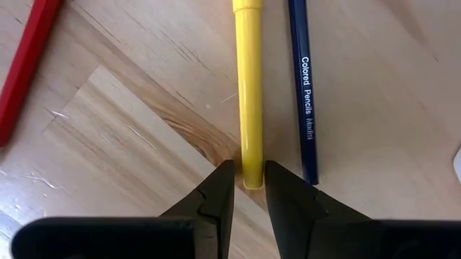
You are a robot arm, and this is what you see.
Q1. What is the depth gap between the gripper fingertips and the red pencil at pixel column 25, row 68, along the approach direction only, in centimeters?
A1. 0.6

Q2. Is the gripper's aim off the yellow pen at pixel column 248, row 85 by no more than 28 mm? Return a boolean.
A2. false

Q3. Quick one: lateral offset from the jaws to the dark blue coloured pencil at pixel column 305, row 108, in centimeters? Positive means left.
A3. -2.2

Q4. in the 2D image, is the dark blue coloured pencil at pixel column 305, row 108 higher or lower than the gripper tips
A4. higher

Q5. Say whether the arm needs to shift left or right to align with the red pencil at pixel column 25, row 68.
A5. left

